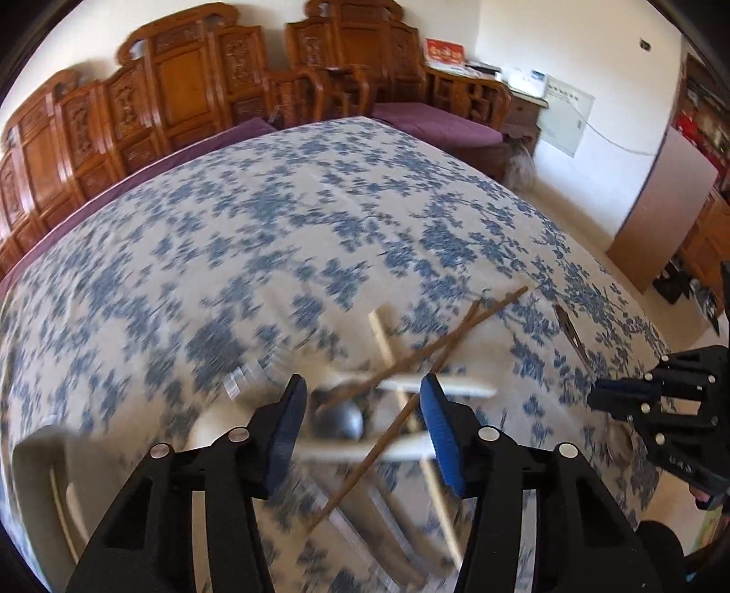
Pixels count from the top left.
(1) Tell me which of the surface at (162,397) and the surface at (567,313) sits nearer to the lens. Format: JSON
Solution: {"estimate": "surface at (162,397)"}
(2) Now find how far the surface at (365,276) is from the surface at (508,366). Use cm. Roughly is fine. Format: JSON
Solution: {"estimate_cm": 14}
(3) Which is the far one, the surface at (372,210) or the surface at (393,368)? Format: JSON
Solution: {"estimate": "surface at (372,210)"}
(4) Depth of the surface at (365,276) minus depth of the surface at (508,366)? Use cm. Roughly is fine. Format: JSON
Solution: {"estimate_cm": 5}
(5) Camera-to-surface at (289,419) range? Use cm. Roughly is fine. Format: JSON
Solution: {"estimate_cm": 9}
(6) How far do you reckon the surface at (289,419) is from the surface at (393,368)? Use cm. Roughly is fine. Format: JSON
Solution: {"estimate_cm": 10}
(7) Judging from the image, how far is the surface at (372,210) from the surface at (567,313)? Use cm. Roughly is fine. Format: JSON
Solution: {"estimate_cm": 24}
